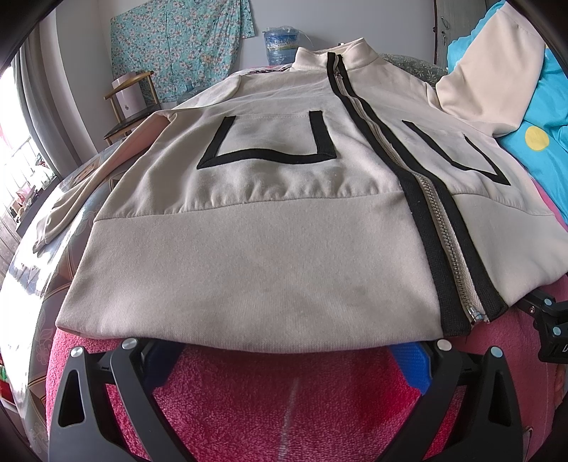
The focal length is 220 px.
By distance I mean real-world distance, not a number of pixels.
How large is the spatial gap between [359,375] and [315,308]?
39 millimetres

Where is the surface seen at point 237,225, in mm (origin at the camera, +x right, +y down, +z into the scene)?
(-26, -7, 126)

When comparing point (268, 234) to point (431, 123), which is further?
point (431, 123)

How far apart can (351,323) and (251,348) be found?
43mm

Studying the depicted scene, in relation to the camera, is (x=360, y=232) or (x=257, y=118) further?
(x=257, y=118)

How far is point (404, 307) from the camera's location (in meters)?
0.085

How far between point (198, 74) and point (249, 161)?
1759mm

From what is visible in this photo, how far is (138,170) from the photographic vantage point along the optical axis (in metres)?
0.184

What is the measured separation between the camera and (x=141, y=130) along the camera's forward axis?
9.51 inches

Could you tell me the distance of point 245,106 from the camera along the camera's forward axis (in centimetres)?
27.3

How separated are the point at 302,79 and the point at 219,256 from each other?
39.6 cm

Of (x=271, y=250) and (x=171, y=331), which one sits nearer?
(x=171, y=331)

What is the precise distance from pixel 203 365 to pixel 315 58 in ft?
1.753

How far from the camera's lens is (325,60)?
0.342 m

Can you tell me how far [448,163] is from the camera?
158 mm

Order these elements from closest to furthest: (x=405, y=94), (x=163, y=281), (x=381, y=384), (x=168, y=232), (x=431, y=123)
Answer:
(x=381, y=384) < (x=163, y=281) < (x=168, y=232) < (x=431, y=123) < (x=405, y=94)

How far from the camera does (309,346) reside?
0.081 metres

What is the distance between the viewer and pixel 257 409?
0.243 ft

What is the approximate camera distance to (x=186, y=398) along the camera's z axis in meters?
0.077

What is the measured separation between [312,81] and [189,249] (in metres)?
0.394

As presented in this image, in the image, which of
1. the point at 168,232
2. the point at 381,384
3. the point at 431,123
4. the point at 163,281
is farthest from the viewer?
the point at 431,123

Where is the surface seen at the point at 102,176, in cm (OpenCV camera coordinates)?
(-26.6, -9.1, 23.3)

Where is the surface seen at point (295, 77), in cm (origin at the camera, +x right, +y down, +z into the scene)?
(2.7, -31.0, 34.1)
